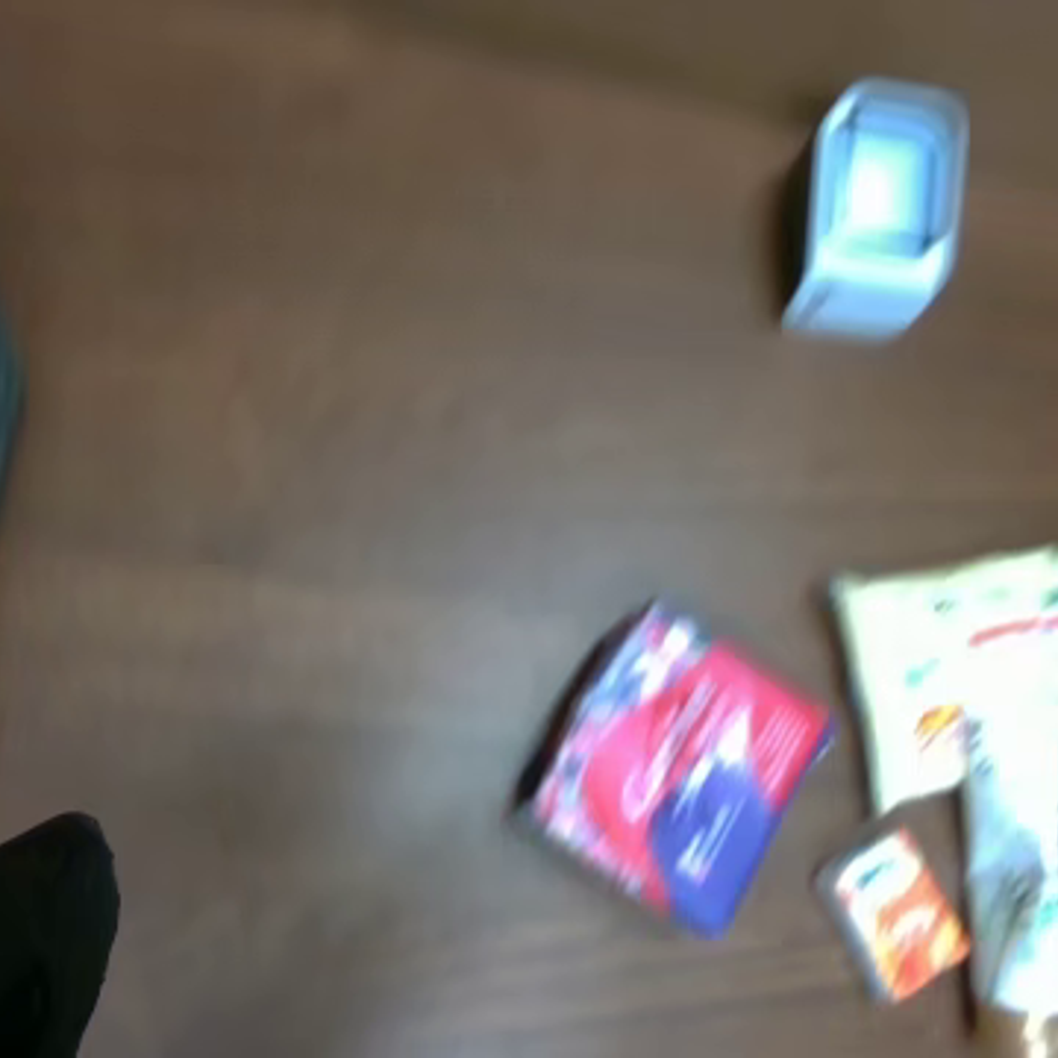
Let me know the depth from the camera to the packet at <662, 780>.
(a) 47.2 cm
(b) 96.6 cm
a
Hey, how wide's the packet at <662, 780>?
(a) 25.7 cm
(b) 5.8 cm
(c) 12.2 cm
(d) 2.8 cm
c
